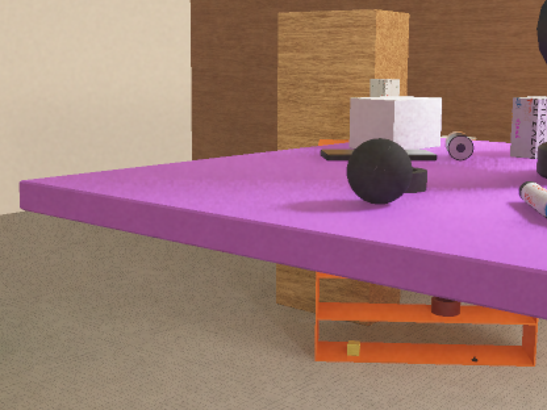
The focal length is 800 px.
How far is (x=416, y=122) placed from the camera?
3.675 ft

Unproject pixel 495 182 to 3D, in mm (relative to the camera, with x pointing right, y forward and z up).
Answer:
(232, 819, 24)

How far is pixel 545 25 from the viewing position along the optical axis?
844mm

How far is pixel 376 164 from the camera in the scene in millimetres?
651

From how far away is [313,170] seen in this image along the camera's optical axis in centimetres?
90.0

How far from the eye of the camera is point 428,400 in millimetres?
2424

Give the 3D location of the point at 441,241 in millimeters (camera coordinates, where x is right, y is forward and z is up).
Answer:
(115, 540, -25)

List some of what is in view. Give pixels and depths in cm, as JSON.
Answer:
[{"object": "box", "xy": [396, 121], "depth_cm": 108.3}, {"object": "marker", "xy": [543, 201], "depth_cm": 61.2}, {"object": "battery", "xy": [459, 146], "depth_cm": 99.8}]

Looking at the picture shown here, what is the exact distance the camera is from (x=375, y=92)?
2616 millimetres

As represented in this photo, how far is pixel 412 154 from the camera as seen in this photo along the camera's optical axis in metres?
0.99

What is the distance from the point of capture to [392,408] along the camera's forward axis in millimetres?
2372
